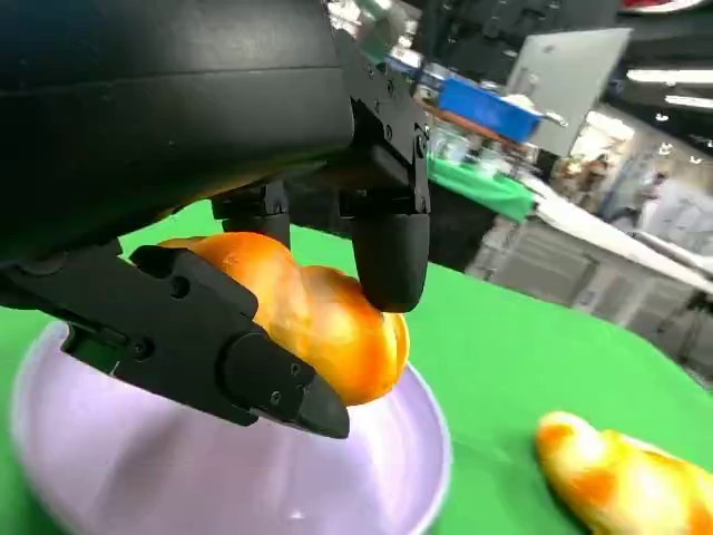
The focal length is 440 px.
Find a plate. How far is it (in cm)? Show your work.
Location: (223, 480)
Edge pixels: (11, 421), (449, 477)
Size in pixels = √((449 − 11)² + (477 − 421)²) = 442 px
Actual size ≈ 17.5 cm
Distance = focal length × actual size / size in pixels = 440 × 17.5 / 442 = 17.4 cm
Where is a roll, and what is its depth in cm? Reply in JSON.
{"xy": [607, 480], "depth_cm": 23.5}
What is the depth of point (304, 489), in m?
0.197
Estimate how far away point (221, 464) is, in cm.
19.3
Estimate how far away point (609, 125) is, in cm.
420.6
